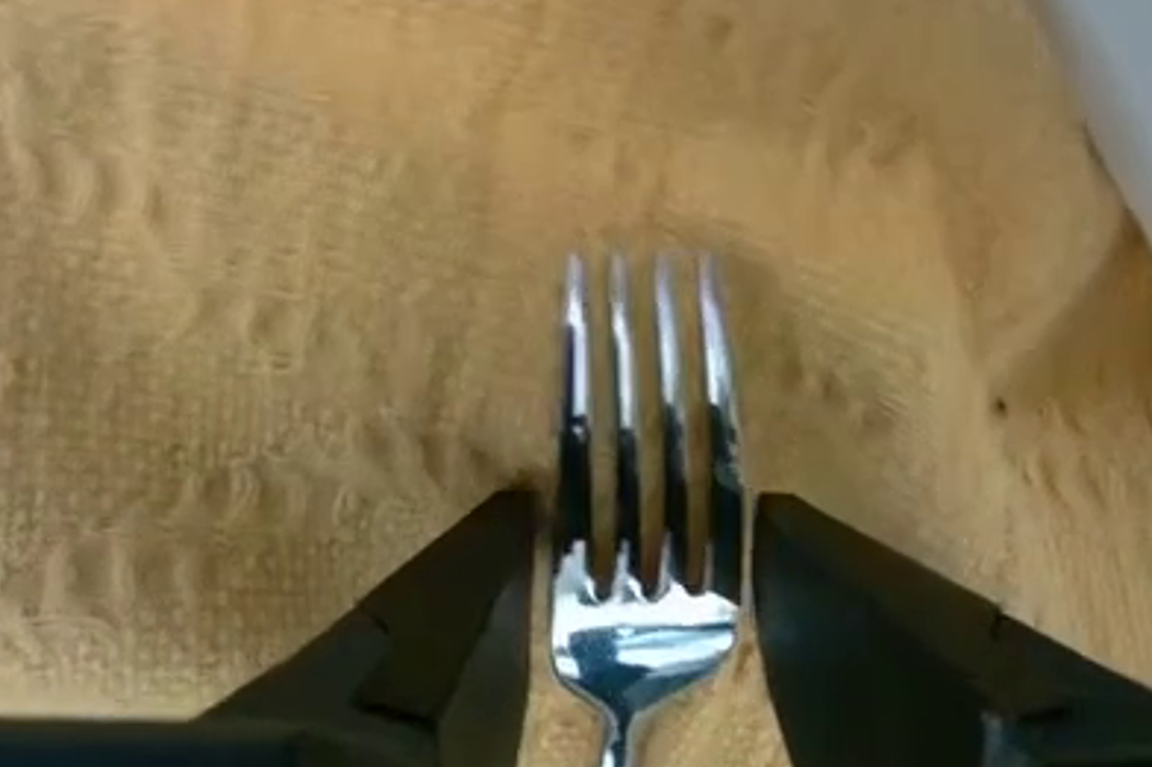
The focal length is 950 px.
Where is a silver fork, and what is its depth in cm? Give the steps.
Position in the image: (639, 636)
Edge pixels: (558, 570), (743, 576)
Size in the image = sqrt((743 - 558)**2 + (576 - 570)**2) = 185 px
True size ~ 2.0 cm
Depth = focal length * true size / size in the image = 950 * 2.0 / 185 = 10.3 cm
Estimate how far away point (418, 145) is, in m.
0.099
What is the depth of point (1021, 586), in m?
0.113
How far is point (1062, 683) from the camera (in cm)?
6.2
